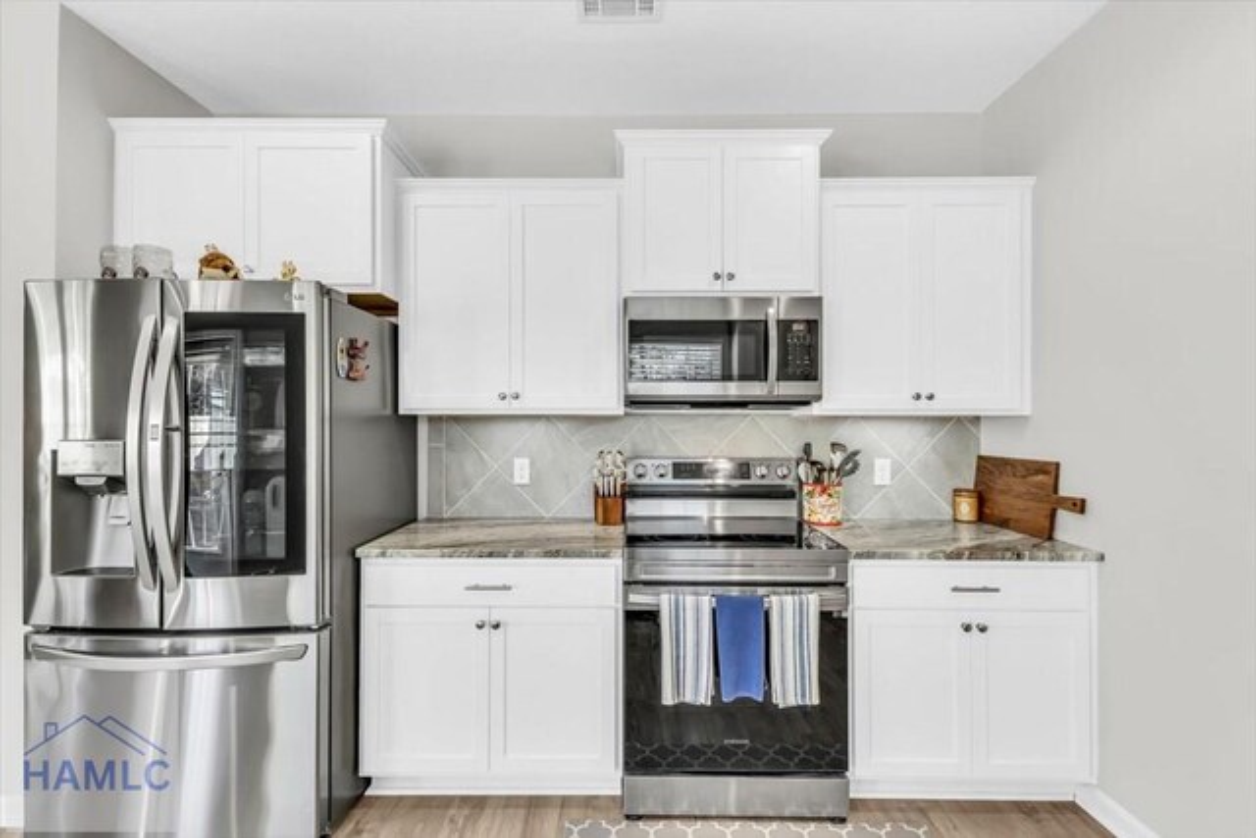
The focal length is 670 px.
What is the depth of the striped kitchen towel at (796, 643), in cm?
229.1
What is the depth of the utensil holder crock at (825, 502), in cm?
288.3
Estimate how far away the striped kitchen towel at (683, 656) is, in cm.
228.9
